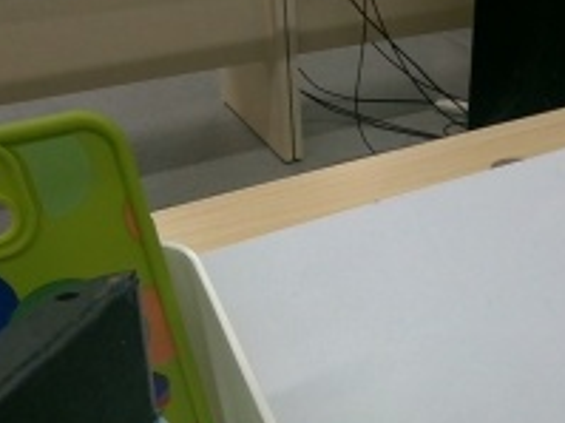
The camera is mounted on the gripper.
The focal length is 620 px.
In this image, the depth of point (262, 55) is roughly 175.0 cm.
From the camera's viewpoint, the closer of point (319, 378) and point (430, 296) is point (319, 378).
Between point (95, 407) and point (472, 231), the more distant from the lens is point (472, 231).
